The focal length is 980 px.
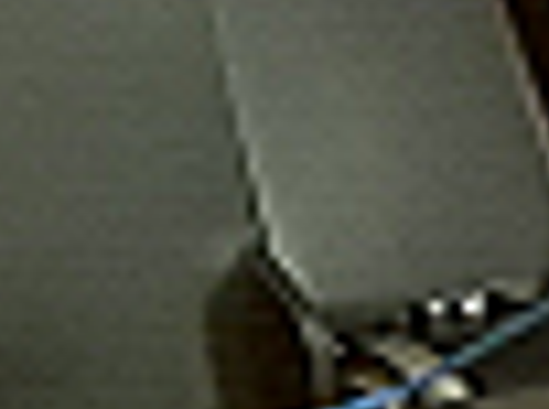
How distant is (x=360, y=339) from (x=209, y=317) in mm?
64

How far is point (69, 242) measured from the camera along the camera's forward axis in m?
0.412

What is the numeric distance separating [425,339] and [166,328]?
0.355 ft

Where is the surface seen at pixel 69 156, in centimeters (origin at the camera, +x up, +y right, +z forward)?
(2.1, -9.0, 42.2)

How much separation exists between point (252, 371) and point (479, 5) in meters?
0.256

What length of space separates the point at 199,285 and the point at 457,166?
0.171m

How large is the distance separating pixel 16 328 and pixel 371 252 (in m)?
0.182

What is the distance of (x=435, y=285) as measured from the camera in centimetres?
50.0

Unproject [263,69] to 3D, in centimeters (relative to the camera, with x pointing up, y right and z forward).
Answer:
(6.7, -0.7, 50.1)

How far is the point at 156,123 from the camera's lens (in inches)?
17.30

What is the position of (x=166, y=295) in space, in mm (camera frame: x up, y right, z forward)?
(-39, -47, 418)

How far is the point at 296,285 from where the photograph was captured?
1.432 feet

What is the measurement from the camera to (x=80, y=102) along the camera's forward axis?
43.1cm

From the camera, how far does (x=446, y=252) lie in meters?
0.510

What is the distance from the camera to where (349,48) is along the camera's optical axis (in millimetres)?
523

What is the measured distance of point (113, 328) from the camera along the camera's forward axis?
1.336 feet

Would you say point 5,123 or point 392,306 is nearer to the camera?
point 5,123

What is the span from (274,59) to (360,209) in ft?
0.287

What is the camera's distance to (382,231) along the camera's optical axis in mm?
498
